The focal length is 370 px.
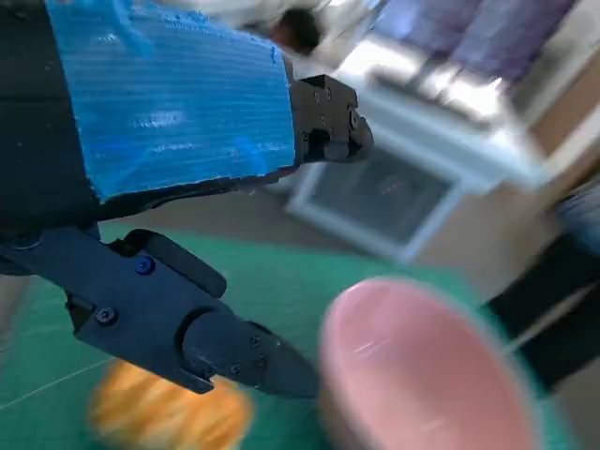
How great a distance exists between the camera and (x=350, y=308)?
0.345m

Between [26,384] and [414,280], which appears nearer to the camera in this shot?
[26,384]

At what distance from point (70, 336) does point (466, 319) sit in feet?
1.205

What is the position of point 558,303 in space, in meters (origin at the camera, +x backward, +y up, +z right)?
(-1.142, -0.239, 0.815)

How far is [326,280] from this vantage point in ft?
1.549

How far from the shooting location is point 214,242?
45.1cm

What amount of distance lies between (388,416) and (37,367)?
300 mm

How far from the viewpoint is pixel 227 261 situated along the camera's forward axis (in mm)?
434

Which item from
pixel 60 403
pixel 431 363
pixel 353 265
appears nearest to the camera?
pixel 60 403

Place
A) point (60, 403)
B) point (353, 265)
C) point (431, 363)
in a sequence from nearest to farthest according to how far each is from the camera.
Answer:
point (60, 403) → point (431, 363) → point (353, 265)

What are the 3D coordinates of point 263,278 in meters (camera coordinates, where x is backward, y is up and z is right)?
(-0.435, -0.061, -0.041)

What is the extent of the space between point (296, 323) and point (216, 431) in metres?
0.157

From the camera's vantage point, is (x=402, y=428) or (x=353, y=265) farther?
(x=353, y=265)

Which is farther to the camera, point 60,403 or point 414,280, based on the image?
point 414,280

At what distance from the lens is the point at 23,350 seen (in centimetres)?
28.9

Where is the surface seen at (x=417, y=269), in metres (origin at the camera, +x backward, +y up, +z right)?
(-0.560, -0.064, 0.181)

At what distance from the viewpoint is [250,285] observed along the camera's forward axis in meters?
0.421

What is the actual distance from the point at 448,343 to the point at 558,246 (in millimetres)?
967

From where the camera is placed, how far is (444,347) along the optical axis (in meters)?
0.374

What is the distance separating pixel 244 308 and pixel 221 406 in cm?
12.6

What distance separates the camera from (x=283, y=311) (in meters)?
0.411

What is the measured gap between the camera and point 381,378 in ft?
1.201
